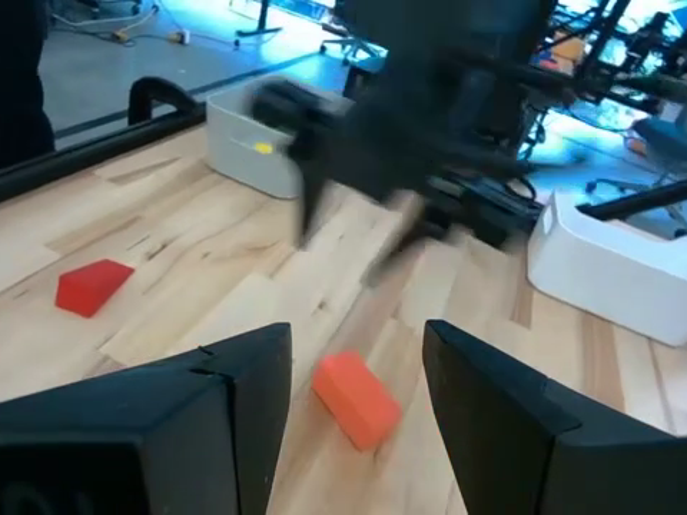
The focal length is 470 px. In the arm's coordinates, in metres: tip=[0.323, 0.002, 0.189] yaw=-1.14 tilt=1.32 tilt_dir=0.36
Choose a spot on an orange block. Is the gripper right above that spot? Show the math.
Orange block: pixel (357, 398)
Spot straight below the gripper: below the picture
Error right in the picture ≈ 0.064 m
Error up in the picture ≈ 0.123 m
Picture right, in the arm's axes = (cos(yaw), sin(yaw)) = (cos(-1.14), sin(-1.14)) = (0.418, -0.909)
Picture up, in the arm's axes = (-sin(yaw), cos(yaw)) = (0.909, 0.418)
Move = error right × picture right + error up × picture up = 0.064 × (0.418, -0.909) + 0.123 × (0.909, 0.418) = (0.139, -0.007) m
Target = tip + move = (0.323, 0.002) + (0.139, -0.007) = (0.462, -0.005) m
Distance to move = √(0.139² + (-0.007)²) = 0.139 m
Lined up (within 0.02 m)? 0.139 ≥ 0.02, so no
